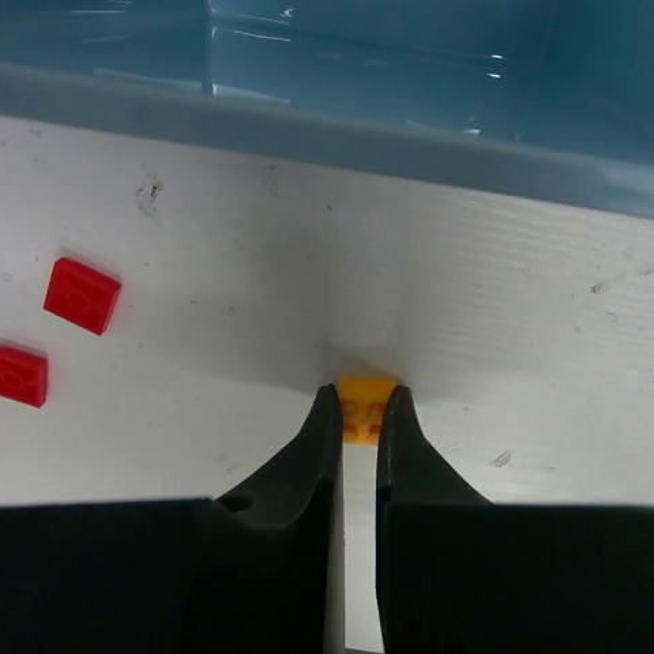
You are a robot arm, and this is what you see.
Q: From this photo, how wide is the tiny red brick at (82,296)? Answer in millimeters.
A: Roughly 17 millimeters.
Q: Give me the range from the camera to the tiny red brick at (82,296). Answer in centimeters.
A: 13.8 centimeters from the camera.
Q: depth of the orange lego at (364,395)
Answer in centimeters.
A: The depth is 13.8 centimeters.
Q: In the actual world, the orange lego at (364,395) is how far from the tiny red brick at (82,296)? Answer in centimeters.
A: About 7.7 centimeters.
